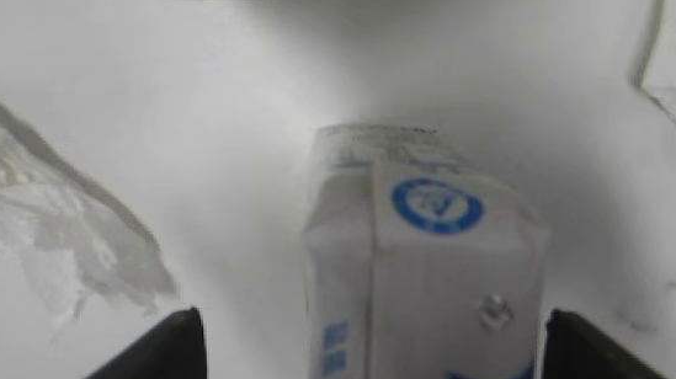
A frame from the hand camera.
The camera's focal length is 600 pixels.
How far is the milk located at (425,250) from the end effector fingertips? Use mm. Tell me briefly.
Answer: The Euclidean distance from the gripper fingertips to the milk located at (425,250) is 40 mm.
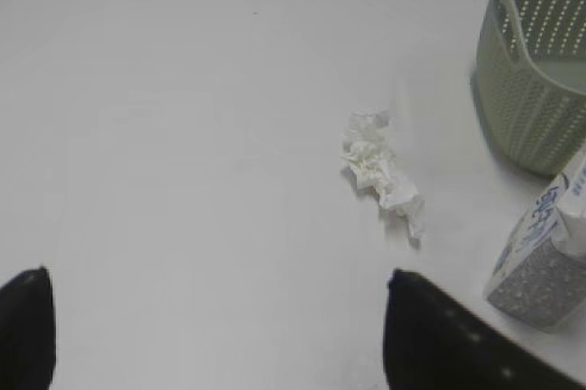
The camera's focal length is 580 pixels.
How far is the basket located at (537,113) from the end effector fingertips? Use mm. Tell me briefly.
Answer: The Euclidean distance from the gripper fingertips to the basket located at (537,113) is 334 mm.
